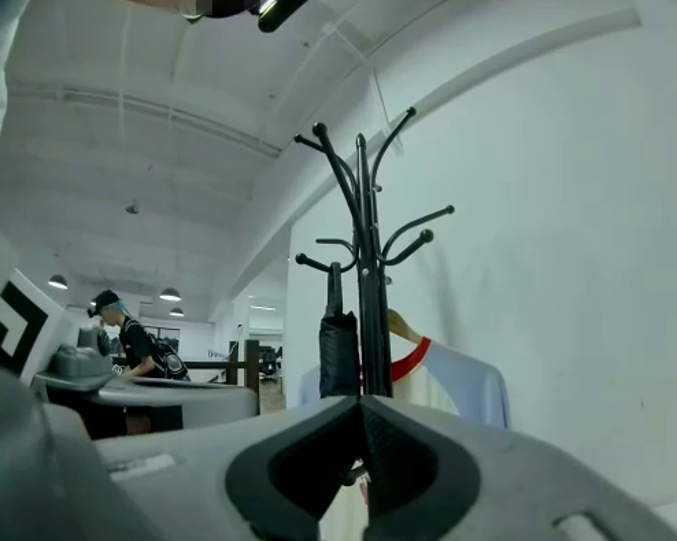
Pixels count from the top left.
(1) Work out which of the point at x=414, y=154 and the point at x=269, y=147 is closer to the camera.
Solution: point at x=414, y=154
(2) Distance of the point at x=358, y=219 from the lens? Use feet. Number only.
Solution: 1.3
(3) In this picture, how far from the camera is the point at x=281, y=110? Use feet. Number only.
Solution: 6.4
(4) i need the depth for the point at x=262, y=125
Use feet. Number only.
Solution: 6.9
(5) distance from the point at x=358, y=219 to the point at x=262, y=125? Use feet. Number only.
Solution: 8.2
